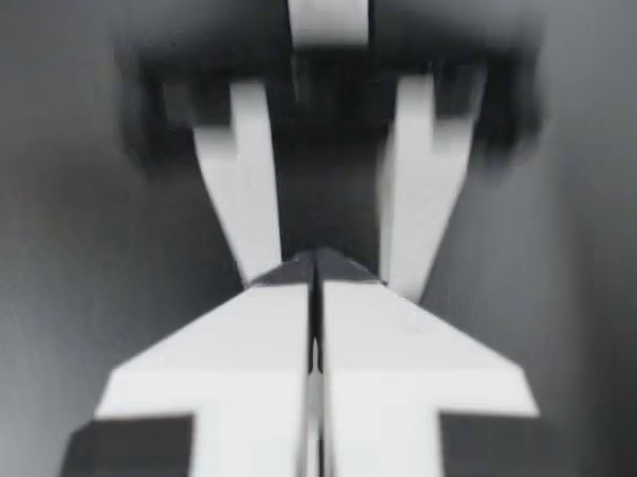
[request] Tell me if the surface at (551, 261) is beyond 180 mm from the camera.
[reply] Yep
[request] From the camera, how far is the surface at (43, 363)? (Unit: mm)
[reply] 304 mm
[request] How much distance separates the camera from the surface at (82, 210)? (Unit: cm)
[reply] 34 cm
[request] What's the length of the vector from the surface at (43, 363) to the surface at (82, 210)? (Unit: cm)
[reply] 8 cm
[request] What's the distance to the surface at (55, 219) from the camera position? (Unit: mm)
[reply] 342 mm
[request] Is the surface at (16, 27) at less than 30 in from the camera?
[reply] Yep
